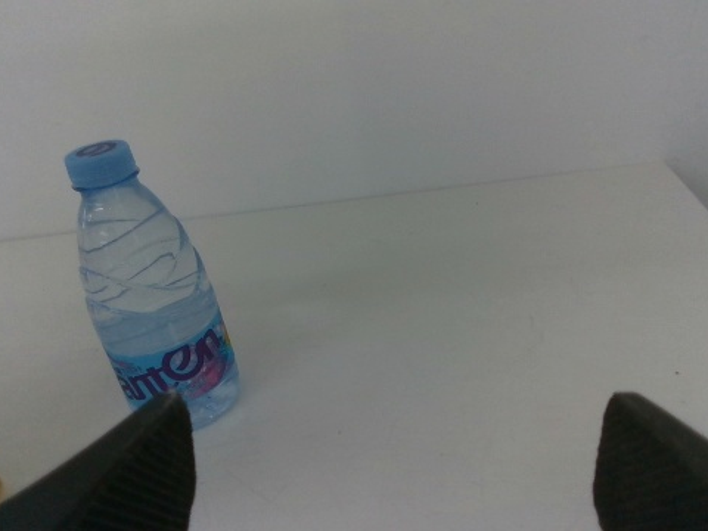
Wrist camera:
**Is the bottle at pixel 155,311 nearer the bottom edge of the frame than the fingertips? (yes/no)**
no

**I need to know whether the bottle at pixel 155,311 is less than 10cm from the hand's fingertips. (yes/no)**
no

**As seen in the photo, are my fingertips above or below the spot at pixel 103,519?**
above

